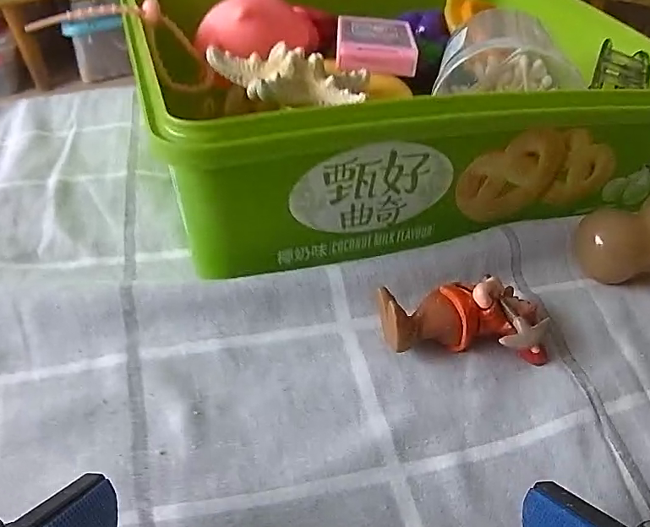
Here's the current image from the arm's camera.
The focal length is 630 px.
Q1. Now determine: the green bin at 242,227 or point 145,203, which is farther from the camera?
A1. Point 145,203.

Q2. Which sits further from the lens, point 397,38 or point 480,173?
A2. Point 397,38.

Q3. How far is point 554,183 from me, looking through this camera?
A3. Approximately 240 millimeters.

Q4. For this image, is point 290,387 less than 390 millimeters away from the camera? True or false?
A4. True.

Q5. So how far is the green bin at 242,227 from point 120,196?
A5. Approximately 83 millimeters.

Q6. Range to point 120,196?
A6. Approximately 261 millimeters.

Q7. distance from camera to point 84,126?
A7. Approximately 312 millimeters.

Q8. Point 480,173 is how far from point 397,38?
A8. Approximately 103 millimeters.

